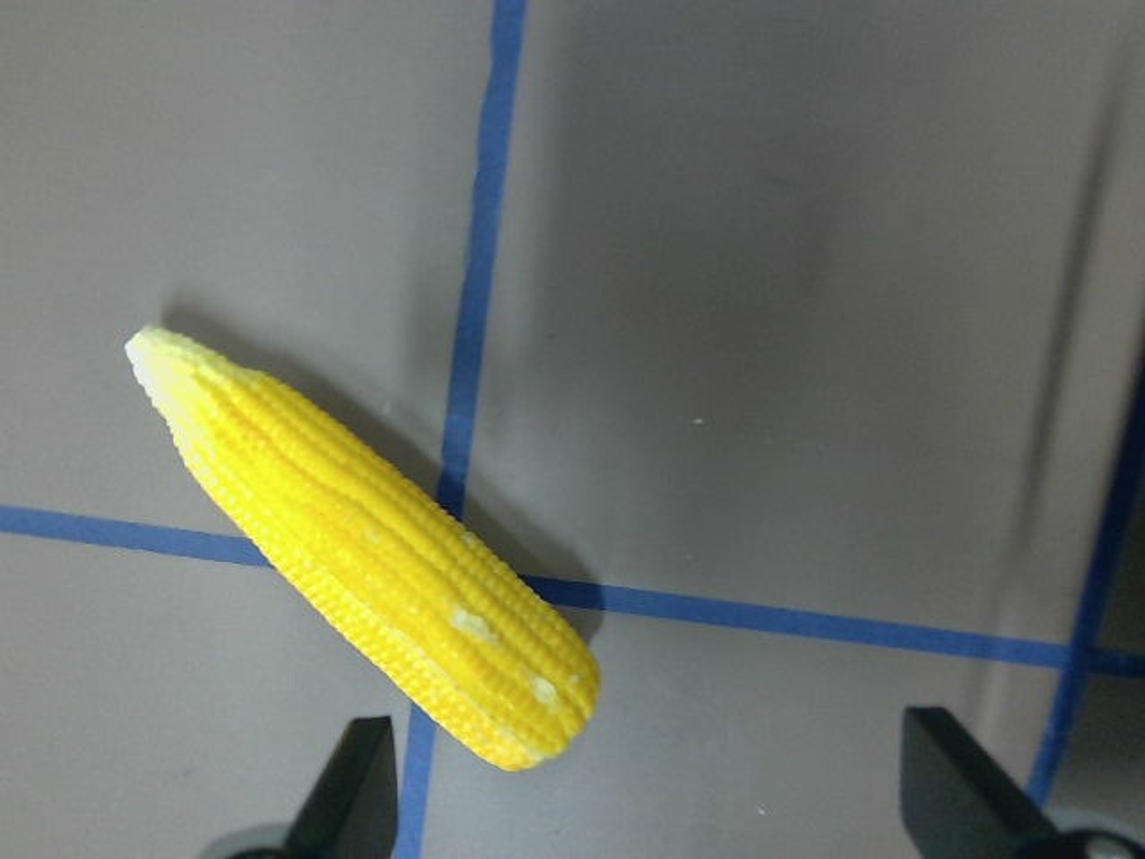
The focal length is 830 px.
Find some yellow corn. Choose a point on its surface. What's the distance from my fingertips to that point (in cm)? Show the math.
Where the fingertips would meet: at (641, 730), depth ≈ 16.0 cm
Yellow corn: at (415, 591), depth ≈ 25.7 cm
Forward = object depth - fingertip depth = 25.7 - 16.0 = 9.7 cm
Right of the fingertips ≈ -6.2 cm
Down from the fingertips ≈ -0.8 cm
Distance = √(forward² + right² + down²) = √(9.7² + (-6.2)² + (-0.8)²) = 11.5 cm
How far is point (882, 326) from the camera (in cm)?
28.6
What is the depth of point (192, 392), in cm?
25.6
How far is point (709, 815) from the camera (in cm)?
32.7
